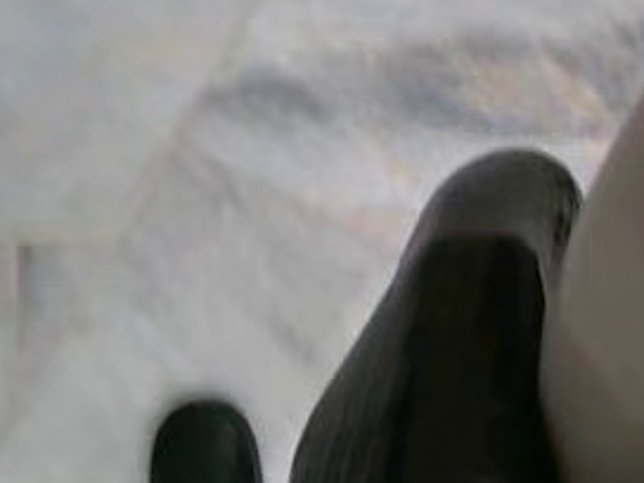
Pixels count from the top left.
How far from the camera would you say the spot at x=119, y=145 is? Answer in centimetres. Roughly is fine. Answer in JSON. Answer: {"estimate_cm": 69}
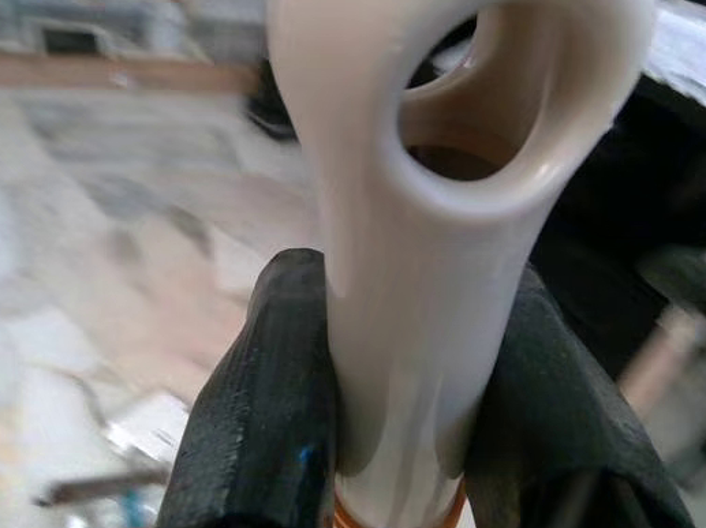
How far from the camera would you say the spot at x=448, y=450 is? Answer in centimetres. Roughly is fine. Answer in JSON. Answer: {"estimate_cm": 7}
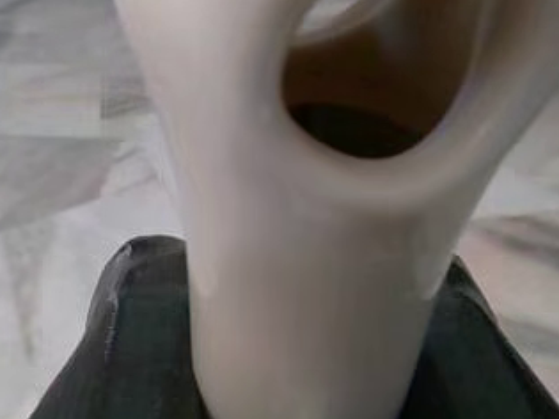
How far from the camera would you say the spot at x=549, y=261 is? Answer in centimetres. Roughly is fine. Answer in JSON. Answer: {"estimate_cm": 113}
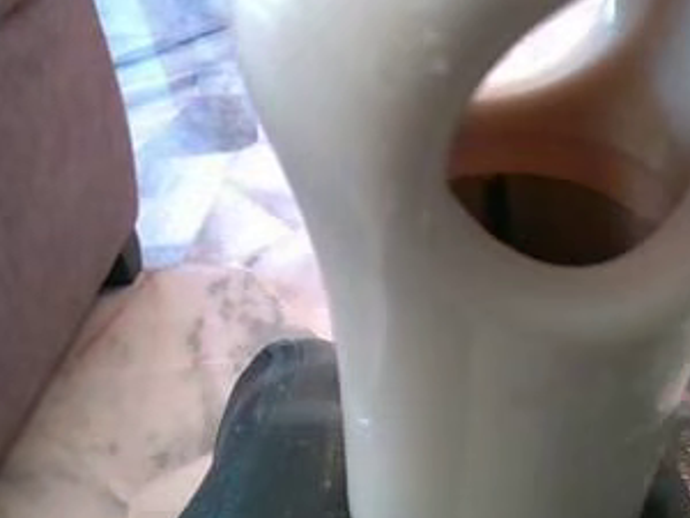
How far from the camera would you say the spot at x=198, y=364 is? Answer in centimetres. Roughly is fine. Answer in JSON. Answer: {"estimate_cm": 130}
